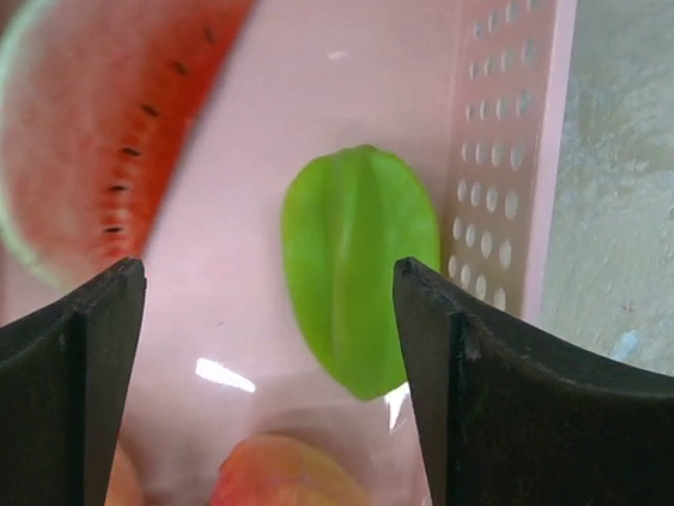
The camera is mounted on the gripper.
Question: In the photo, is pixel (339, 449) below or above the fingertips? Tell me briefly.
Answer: In the photo, pixel (339, 449) is below the fingertips.

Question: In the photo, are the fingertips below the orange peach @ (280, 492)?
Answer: No.

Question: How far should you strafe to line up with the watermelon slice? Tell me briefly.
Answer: Approximately 2.3 inches left.

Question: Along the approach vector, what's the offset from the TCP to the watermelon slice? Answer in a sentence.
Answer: The watermelon slice is 3.0 inches ahead.

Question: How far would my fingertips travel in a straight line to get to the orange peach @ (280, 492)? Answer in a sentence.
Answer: That's about 4.0 inches.

